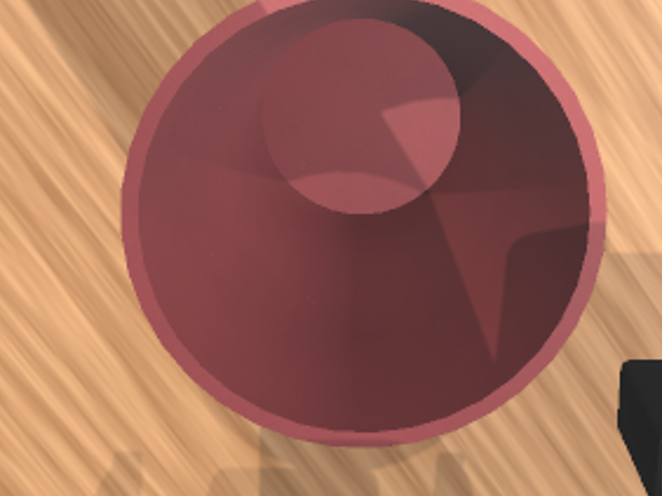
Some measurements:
How far does the camera sit from the cup near (x=365, y=212) in centimetres? -> 30.7 cm
In this image, which is closer: pixel (x=59, y=238) or pixel (x=181, y=99)? -> pixel (x=181, y=99)
Tell me the distance from the viewpoint to pixel (x=435, y=445). Measure in centimetres. -> 33.0 cm
Range to pixel (x=231, y=396) in centimetres? -> 20.5 cm
Does pixel (x=409, y=219) or pixel (x=487, y=245) sit farther from the camera? -> pixel (x=409, y=219)
How far does pixel (x=123, y=379) lie from the point of view of this shot in centimetres? -> 32.6 cm
The cup near (x=365, y=212) is how far from pixel (x=181, y=99) in centimetres? -> 11.4 cm
